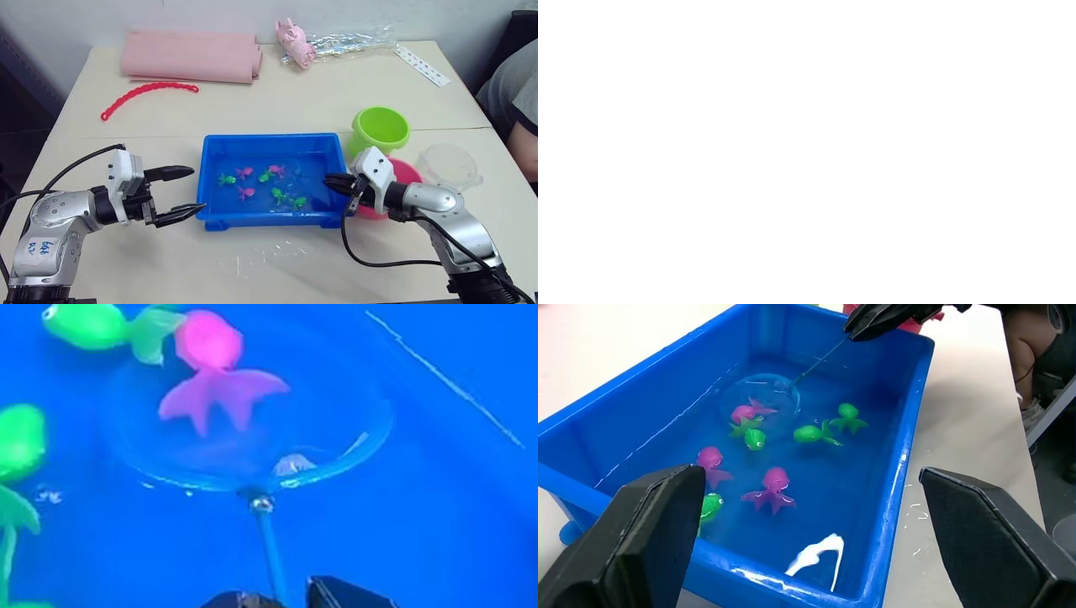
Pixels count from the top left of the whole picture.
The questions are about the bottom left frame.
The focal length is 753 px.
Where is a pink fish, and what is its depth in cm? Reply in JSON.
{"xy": [212, 360], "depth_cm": 20.0}
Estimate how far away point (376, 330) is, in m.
0.21
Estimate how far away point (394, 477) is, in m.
0.19
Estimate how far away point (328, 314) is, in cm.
22.1
